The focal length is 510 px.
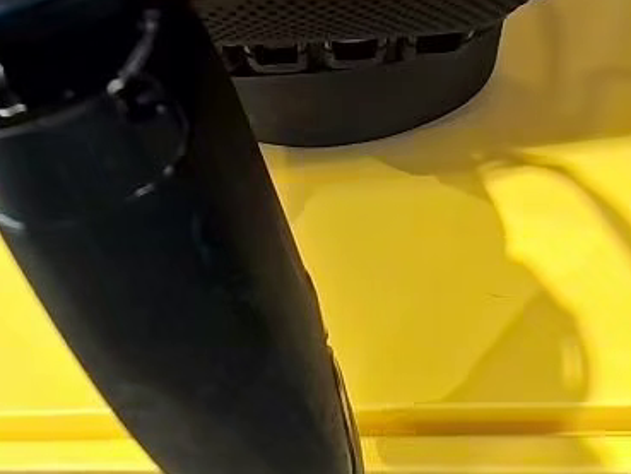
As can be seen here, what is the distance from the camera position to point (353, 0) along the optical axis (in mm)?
70

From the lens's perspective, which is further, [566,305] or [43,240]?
[566,305]

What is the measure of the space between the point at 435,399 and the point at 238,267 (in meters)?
0.112

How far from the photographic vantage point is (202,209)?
0.175 feet

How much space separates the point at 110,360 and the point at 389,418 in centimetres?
11.1

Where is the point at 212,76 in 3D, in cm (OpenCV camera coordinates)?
(-1.1, -1.8, 5.5)

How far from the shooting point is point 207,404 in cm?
6.4

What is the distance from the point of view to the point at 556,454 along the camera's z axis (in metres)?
0.142

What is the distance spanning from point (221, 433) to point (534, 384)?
11.2 cm

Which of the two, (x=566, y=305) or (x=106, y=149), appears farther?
(x=566, y=305)

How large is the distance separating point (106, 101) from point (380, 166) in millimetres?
157

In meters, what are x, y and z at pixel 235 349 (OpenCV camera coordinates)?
(-0.010, 0.014, 0.062)

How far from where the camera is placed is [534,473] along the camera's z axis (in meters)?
0.140

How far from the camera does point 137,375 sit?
2.36 inches

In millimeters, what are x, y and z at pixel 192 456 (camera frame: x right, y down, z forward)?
(-17, 30, 69)

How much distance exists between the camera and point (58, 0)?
0.049 meters

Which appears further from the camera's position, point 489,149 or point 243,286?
point 489,149

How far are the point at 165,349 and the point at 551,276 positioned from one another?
13.8 cm

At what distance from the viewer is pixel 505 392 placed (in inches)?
5.85

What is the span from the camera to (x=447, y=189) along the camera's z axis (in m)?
0.185
